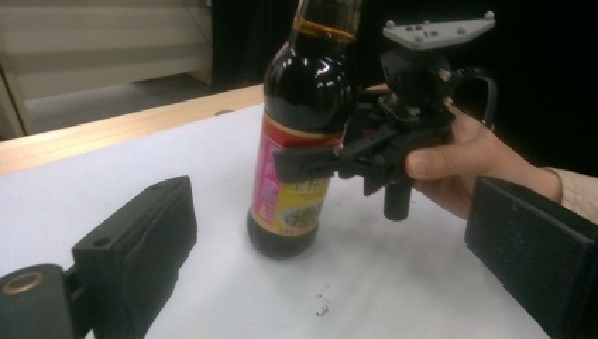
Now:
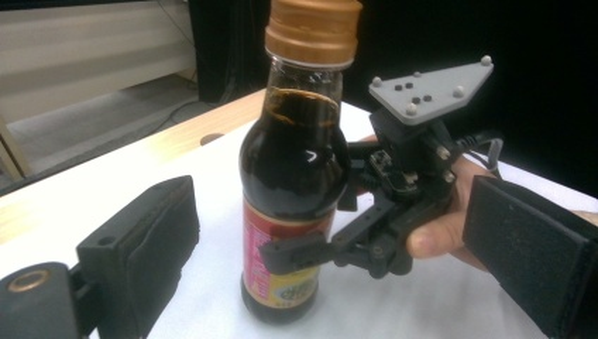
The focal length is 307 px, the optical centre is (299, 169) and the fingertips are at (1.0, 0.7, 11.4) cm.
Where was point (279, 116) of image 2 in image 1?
[305, 31]
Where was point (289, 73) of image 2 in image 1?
out of view
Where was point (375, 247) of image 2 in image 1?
[377, 156]
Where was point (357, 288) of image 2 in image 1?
[354, 238]
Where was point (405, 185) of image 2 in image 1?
[408, 116]
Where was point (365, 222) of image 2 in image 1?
[370, 141]
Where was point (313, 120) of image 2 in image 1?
[334, 35]
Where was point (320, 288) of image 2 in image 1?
[320, 232]
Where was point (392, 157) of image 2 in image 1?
[398, 92]
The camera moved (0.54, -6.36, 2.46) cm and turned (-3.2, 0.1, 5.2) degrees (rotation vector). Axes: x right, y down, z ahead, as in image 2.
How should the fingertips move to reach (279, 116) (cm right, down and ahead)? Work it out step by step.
In image 1: (305, 31)
Lens distortion: small
With the camera's turn undone = (305, 31) rotated by (3.2, -0.1, -5.2) degrees = (291, 10)
Shift in y = 10 − 116 = -106 px
Pixels from centre = 10 − 169 = -159 px
Depth = (focal length × move down − pixels from centre × move ahead) / shift = (307 × (-6.36) − (-159) × 2.46) / (-106) = (-1952.52 − (-391.14)) / (-106) = -1561.38 / (-106) = 14.7 cm
Right of the camera = (x − centre x) × depth / focal length = (279 − 299) × 14.7 / 307 = -1.0 cm
Down from the camera = (y − centre y) × depth / focal length = (116 − 169) × 14.7 / 307 = -2.5 cm
Offset = (right, down, depth) − fingertips = (-1.0, -2.5, 14.7) − (1.0, 0.7, 11.4) = (-2.0, -3.2, 3.3) cm
Would the fingertips close on that exact spot? no
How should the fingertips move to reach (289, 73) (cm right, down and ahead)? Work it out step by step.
In image 1: out of view, so can't triangulate
Depth ≈ 13.8 cm
Right of the camera = (x − centre x) × depth / focal length = (289 − 299) × 13.8 / 307 = -0.4 cm
Down from the camera = (y − centre y) × depth / focal length = (73 − 169) × 13.8 / 307 = -4.3 cm
Offset = (right, down, depth) − fingertips = (-0.4, -4.3, 13.8) − (1.0, 0.7, 11.4) = (-1.4, -5.0, 2.4) cm
Would the fingertips close on that exact spot? no
